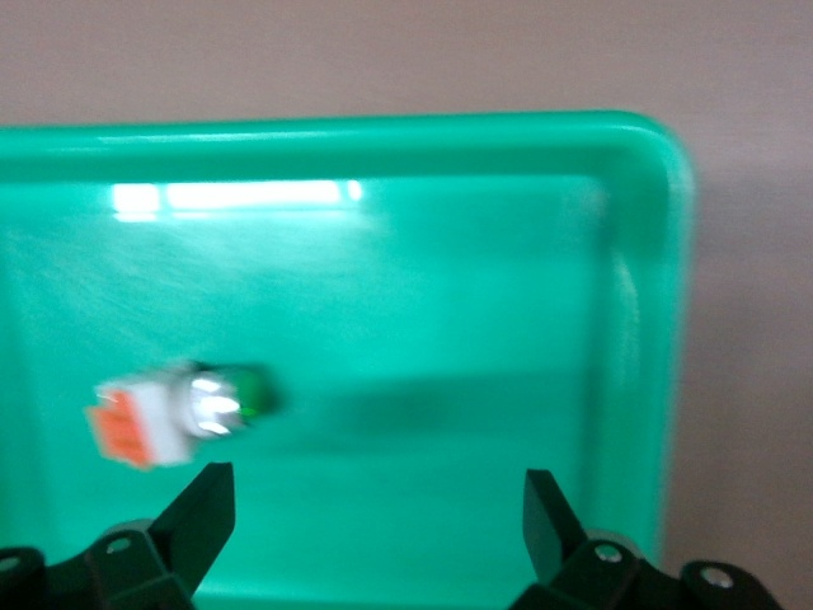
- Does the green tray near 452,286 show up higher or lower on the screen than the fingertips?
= Higher
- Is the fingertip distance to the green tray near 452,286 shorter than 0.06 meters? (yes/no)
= No
